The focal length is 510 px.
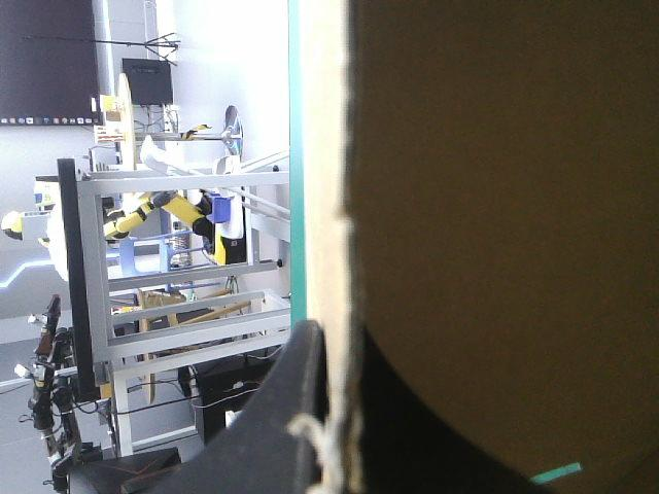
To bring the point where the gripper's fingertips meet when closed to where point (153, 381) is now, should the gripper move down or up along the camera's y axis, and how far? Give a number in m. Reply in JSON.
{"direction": "down", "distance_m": 0.652}

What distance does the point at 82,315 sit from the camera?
1890 mm

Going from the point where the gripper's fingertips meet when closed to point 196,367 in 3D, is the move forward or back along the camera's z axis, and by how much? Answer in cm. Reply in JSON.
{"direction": "forward", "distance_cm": 200.2}

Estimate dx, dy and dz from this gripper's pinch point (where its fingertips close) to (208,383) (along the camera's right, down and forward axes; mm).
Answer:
(-482, 635, 1984)

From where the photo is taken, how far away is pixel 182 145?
180.24 inches

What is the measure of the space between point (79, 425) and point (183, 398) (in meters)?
0.418

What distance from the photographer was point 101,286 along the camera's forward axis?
1.956 metres

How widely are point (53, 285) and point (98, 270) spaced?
322.1 cm

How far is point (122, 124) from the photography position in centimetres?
467.6

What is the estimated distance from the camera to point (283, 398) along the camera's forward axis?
0.270ft

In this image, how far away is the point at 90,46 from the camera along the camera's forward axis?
16.209ft

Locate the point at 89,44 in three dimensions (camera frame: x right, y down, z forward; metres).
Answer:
(-2.267, -1.701, 4.935)

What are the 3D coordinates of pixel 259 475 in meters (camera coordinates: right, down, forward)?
(-0.008, 0.030, 0.061)

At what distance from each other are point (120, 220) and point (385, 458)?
470.4 cm

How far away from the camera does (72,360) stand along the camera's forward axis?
206.5cm

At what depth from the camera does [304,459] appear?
65mm

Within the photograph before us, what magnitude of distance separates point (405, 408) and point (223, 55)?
14.176 feet

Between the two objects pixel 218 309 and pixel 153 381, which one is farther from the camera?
pixel 218 309

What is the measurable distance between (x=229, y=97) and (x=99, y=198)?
225.7 centimetres

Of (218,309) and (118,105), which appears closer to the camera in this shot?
(218,309)

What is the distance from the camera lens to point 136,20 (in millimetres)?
5147

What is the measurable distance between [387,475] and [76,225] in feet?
6.666

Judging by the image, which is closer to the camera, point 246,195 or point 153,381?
point 153,381

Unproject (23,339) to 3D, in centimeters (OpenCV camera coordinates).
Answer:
(-264.8, 103.2, 451.1)

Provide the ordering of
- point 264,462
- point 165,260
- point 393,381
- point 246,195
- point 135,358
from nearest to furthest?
point 264,462 → point 393,381 → point 135,358 → point 246,195 → point 165,260

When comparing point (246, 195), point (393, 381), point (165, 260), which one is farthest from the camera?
point (165, 260)

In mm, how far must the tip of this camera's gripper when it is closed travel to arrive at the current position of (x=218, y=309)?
3124
